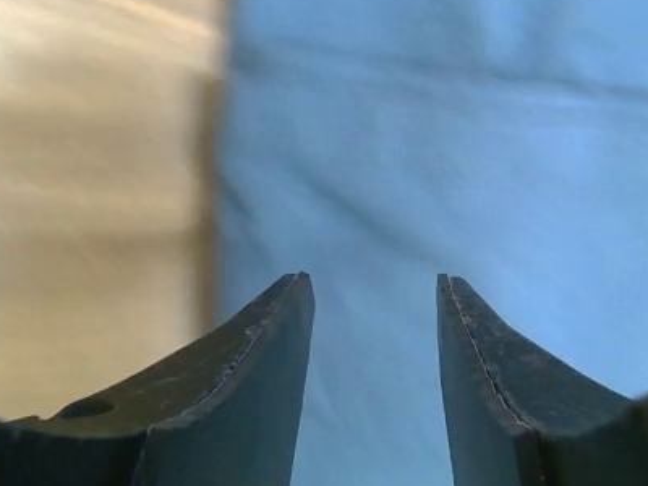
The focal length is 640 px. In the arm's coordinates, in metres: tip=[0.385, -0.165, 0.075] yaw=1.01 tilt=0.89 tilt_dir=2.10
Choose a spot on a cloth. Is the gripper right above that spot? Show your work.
Cloth: pixel (503, 23)
Where the gripper would land: (283, 248)
Gap right in the image ~ 0.083 m
Gap up in the image ~ 0.075 m
Image right, in the arm's axes = (cos(yaw), sin(yaw)) = (cos(1.01), sin(1.01)) = (0.532, 0.847)
Image up, in the arm's axes = (-sin(yaw), cos(yaw)) = (-0.847, 0.532)
Move = gap right * image right + gap up * image up = 0.083 * (0.532, 0.847) + 0.075 * (-0.847, 0.532) = (-0.019, 0.110) m
Target = tip + move = (0.385, -0.165) + (-0.019, 0.110) = (0.366, -0.055) m
Length of the move = sqrt((-0.019)**2 + 0.110**2) = 0.112 m
Lined up (within 0.02 m)? 0.112 >= 0.02, so no
